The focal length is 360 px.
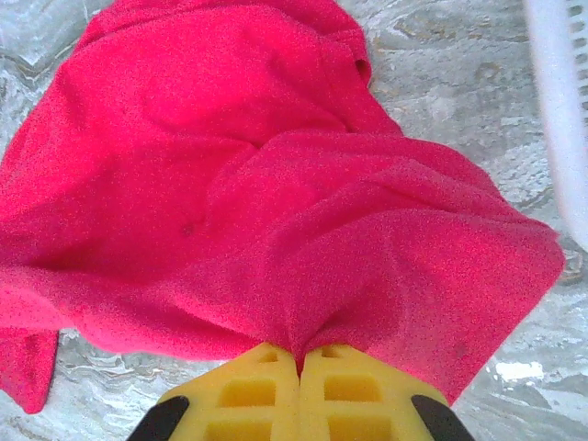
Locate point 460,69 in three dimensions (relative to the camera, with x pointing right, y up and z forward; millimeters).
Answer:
(111, 102, 239)

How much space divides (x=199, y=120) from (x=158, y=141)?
36mm

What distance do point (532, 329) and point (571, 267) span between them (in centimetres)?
4.9

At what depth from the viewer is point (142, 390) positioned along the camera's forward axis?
1.160 feet

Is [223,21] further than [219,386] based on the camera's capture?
Yes

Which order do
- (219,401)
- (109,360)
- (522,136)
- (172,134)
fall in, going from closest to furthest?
1. (219,401)
2. (522,136)
3. (172,134)
4. (109,360)

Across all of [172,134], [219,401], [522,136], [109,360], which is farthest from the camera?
[109,360]

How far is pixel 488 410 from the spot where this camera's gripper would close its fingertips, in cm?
24.2

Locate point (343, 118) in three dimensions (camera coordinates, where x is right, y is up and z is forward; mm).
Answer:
(32, 69, 242)

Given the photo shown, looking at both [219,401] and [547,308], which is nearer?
[219,401]

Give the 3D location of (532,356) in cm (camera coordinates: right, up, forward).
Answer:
(16.6, -9.4, 24.8)

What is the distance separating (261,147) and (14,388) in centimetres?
39.3

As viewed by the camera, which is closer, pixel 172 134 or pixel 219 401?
pixel 219 401

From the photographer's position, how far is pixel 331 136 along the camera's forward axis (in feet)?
0.727

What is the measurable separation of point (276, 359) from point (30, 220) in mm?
267

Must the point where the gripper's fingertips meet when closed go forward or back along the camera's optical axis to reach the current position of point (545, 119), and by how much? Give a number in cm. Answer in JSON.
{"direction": "forward", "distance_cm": 4.9}

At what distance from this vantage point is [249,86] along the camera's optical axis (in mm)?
248

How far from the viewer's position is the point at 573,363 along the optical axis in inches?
9.49

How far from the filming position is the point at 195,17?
0.807 ft

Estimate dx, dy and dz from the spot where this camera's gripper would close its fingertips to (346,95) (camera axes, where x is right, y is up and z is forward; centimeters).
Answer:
(3.4, 12.0, 14.8)

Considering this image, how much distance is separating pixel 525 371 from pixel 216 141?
274 mm

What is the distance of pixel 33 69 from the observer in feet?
1.130

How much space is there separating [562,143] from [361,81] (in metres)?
0.137

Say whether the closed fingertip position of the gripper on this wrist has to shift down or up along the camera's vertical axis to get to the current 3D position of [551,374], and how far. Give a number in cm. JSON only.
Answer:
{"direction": "down", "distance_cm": 7.1}

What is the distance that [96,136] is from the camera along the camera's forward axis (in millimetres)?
272

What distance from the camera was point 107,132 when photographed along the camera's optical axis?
27.3 centimetres

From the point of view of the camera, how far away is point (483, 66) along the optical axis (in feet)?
0.772
